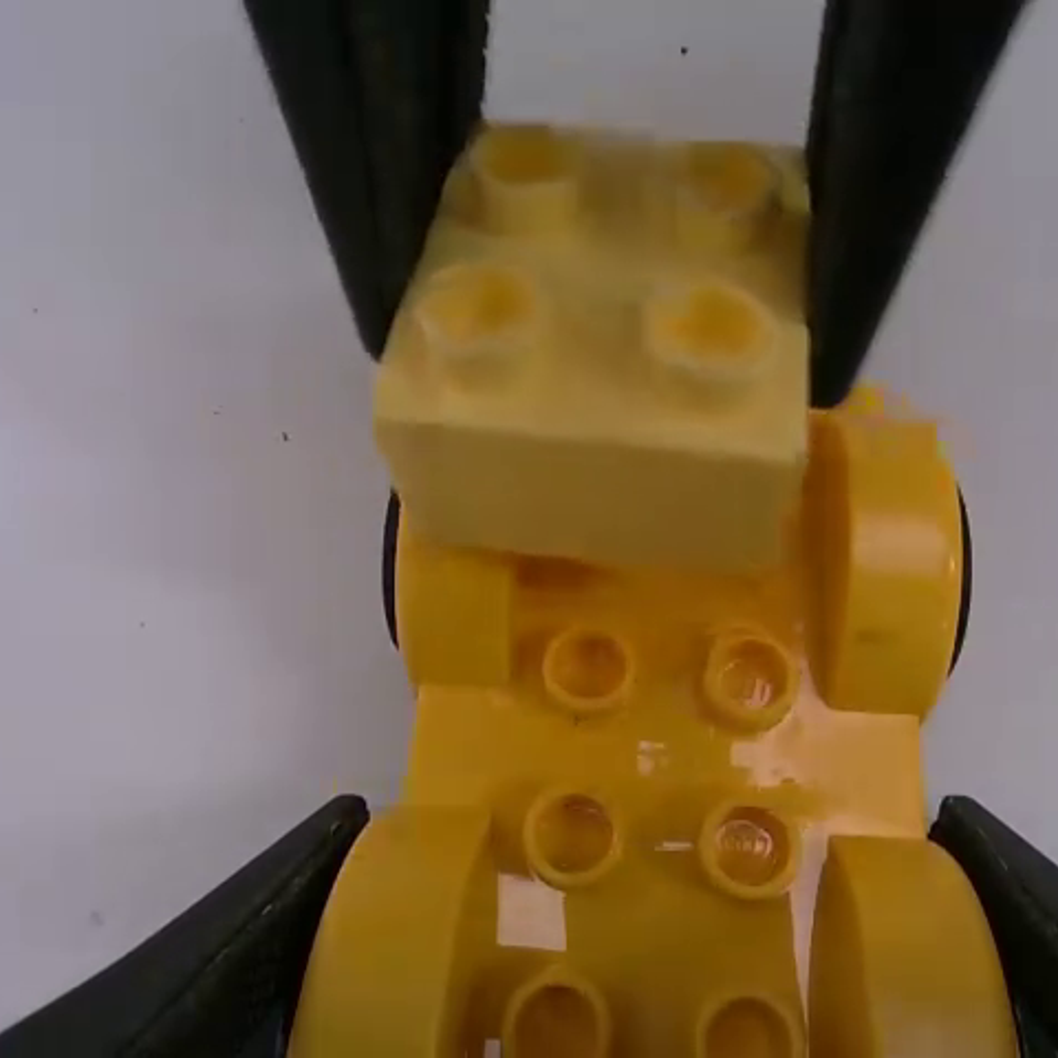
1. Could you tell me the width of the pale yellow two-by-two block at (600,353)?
3.2cm
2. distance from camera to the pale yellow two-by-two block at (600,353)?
6.7cm
